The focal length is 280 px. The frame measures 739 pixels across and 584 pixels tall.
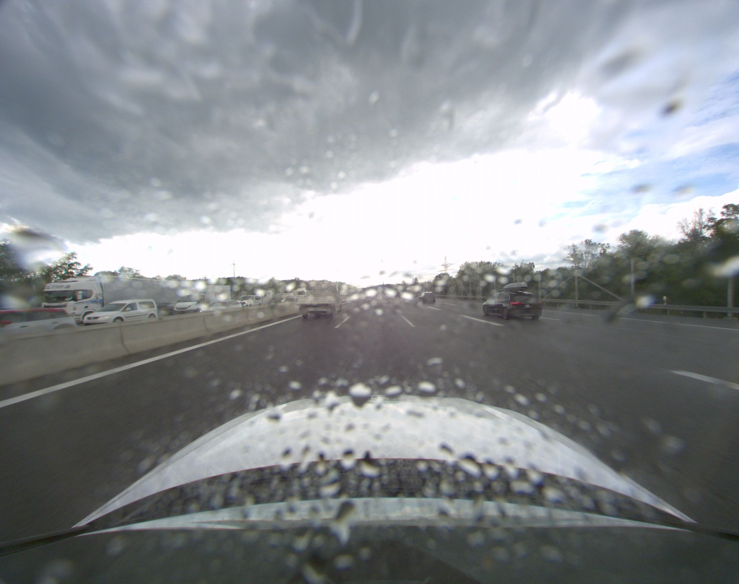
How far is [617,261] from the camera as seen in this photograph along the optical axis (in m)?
43.9

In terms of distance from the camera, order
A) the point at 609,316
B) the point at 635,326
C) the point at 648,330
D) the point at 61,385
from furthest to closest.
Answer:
the point at 609,316 → the point at 635,326 → the point at 648,330 → the point at 61,385

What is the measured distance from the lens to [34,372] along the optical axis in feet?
17.5

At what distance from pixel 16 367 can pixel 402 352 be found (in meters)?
7.59

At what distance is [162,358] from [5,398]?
2.62 meters

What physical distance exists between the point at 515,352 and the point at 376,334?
15.5ft

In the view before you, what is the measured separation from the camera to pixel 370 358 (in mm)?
6199

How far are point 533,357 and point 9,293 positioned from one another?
80671 millimetres

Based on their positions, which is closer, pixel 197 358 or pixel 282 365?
pixel 282 365

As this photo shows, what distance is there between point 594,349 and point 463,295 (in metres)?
54.2

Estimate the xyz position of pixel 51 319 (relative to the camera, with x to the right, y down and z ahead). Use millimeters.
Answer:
(-13251, 1193, 11340)

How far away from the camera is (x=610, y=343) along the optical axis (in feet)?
25.1

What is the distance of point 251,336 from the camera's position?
10123 millimetres

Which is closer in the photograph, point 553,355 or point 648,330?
point 553,355

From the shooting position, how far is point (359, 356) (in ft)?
21.5

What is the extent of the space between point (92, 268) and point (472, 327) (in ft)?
259

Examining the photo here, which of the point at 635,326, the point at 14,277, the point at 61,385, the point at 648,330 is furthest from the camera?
the point at 14,277

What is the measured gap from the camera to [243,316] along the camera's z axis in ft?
45.6

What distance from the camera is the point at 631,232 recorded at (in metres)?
45.8

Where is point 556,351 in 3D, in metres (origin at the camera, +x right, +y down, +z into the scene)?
(4.44, 1.46, 6.75)

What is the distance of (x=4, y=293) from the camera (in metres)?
48.0

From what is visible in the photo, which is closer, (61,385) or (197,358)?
(61,385)

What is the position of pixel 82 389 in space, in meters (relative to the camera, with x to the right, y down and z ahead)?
(-4.99, 1.67, 4.72)
